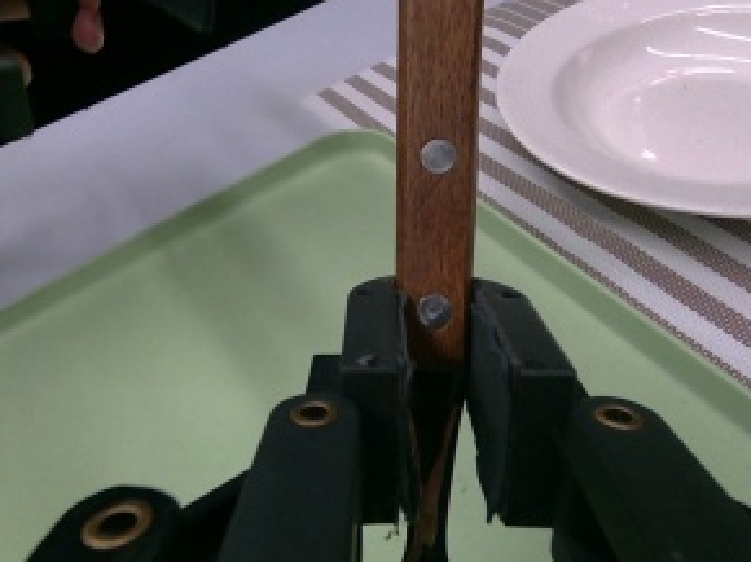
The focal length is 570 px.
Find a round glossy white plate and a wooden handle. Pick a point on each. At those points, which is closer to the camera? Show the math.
Round glossy white plate: pixel (716, 94), depth ≈ 29.6 cm
Wooden handle: pixel (451, 60), depth ≈ 8.1 cm
Depths: 8.1 < 29.6
Closer to the camera: wooden handle
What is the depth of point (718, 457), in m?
0.180
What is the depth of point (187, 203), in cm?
33.8
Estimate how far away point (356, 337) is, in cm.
7.7
